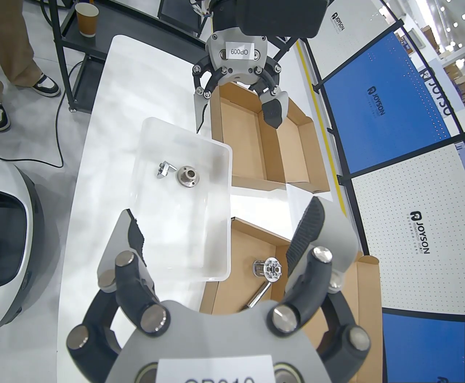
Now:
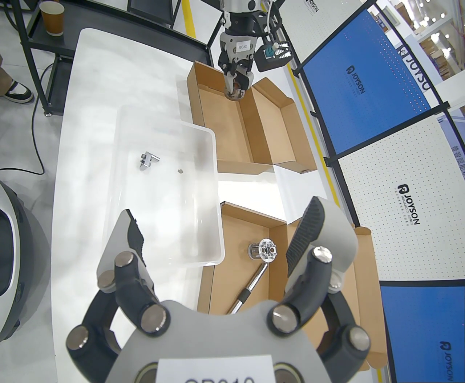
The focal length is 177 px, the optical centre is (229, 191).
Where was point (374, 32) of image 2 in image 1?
[397, 53]
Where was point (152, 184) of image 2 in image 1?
[167, 192]
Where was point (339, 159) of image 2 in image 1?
[352, 179]
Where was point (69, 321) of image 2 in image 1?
[73, 319]
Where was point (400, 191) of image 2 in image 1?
[412, 218]
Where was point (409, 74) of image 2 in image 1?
[430, 98]
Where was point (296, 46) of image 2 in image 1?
[319, 61]
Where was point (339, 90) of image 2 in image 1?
[357, 109]
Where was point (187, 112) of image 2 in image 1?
[208, 126]
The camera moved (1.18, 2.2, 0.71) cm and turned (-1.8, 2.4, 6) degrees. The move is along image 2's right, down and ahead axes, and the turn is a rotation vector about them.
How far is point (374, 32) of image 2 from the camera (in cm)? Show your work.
In image 1: (397, 53)
Lens distortion: too large to triangulate
Depth by eye ≈ 159.4 cm
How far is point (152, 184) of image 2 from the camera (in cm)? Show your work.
In image 1: (167, 192)
Lens distortion: small
Corrected for the turn = (167, 192) rotated by (1.8, -2.4, -6) degrees = (159, 193)
Shift in y = 193 - 184 = 9 px, too small to triangulate
Depth by eye ≈ 38.8 cm
